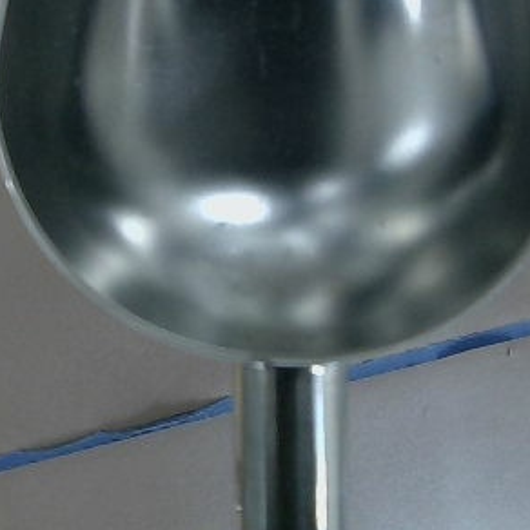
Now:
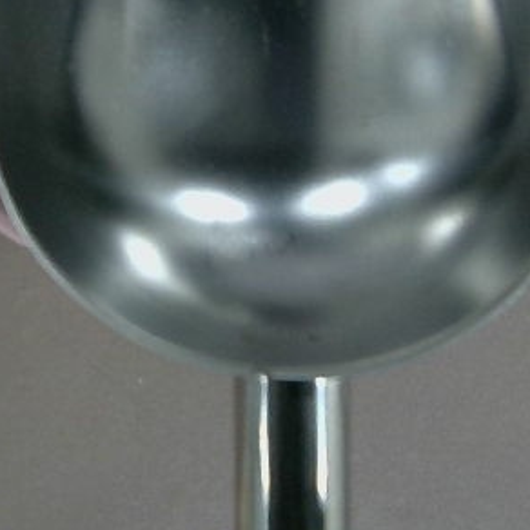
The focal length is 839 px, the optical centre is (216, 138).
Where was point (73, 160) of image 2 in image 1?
moved
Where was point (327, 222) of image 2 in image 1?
moved
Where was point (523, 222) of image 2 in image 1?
moved
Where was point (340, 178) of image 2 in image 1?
moved
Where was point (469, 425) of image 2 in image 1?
out of view
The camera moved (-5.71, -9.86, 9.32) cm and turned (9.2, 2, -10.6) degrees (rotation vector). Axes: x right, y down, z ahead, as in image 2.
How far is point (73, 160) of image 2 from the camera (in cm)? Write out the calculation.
Same point in image 1: it moved, so can't triangulate
Depth ~ 13.9 cm
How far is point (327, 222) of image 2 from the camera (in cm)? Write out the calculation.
Same point in image 1: it moved, so can't triangulate
Depth ~ 13.7 cm
